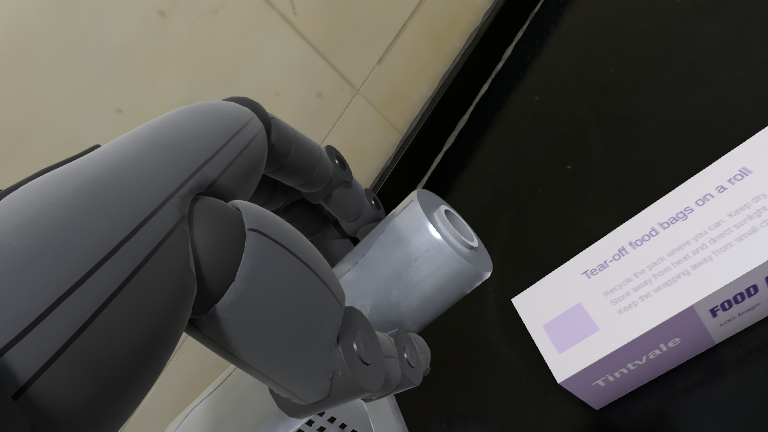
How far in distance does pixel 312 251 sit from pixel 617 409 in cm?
23.2

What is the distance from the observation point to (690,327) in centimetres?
21.5

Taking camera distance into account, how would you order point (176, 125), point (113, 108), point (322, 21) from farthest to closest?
point (322, 21) → point (113, 108) → point (176, 125)

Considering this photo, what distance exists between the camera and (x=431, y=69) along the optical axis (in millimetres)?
461

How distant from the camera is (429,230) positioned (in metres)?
0.146

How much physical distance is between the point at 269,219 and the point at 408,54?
389 mm

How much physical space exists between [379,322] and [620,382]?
16.0cm

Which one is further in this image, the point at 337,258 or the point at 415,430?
the point at 415,430

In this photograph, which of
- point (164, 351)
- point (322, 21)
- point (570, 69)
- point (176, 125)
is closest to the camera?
point (164, 351)

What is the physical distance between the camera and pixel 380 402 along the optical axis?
0.250m

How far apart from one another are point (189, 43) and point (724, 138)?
0.381 m

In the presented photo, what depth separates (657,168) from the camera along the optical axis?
1.002ft

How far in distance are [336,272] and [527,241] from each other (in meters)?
0.219

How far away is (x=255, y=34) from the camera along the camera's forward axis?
0.360m

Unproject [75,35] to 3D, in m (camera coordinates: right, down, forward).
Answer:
(-0.209, -0.122, 0.298)

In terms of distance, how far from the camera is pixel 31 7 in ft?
0.928

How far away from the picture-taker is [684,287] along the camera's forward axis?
0.681ft

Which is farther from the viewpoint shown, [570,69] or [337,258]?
[570,69]

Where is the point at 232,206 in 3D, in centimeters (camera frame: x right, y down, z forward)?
(-3.3, -0.2, 9.6)

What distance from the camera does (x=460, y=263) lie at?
0.146 metres

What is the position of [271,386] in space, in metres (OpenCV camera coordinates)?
(-0.026, 0.039, 0.101)

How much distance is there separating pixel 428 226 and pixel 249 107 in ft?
0.220

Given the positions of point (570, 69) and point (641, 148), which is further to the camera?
point (570, 69)
